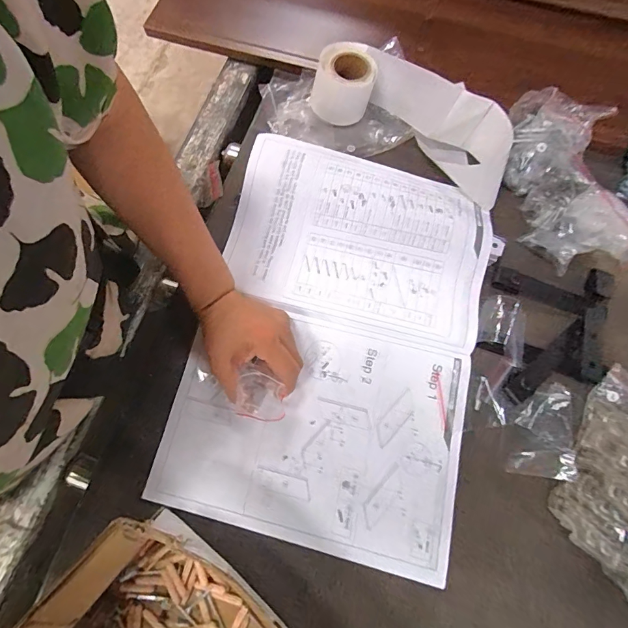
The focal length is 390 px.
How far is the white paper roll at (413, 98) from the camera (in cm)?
46.2
